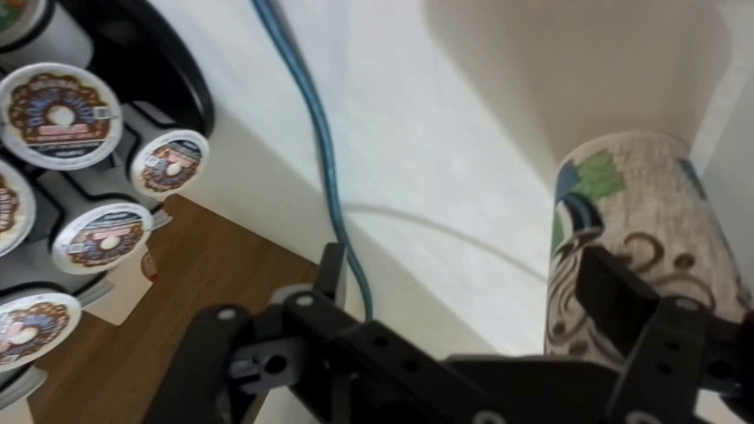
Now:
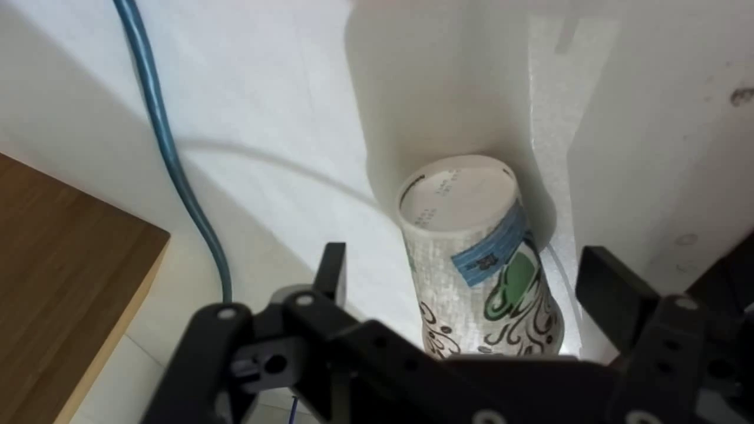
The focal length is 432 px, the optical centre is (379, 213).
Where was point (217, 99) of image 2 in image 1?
[376, 178]
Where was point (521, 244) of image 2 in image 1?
hidden
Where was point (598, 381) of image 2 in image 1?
on the gripper
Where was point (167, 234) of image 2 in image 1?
hidden
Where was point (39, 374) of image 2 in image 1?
hidden
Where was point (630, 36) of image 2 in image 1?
[743, 134]
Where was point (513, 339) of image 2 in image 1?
hidden
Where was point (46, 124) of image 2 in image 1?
[247, 193]
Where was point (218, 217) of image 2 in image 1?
[367, 259]
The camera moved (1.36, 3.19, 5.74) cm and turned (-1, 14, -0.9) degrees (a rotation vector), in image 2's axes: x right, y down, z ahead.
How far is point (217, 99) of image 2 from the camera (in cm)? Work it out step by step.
Match in image 1: (376, 178)
Lens distortion: small
With the camera's turn undone = (376, 178) rotated by (1, -14, 0.9) degrees = (269, 168)
Disparity in y = 168 - 99 = 69 px
Pixels from centre = 168 - 213 = -45 px
Depth = (focal length * move down - pixels from centre * move ahead) / disparity = (432 * 3.19 - (-45) * 5.74) / 69 = (1378.08 - (-258.3)) / 69 = 1636.38 / 69 = 23.7 cm
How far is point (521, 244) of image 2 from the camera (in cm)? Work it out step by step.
Match in image 1: hidden, so can't triangulate
Estimated depth: about 21.2 cm
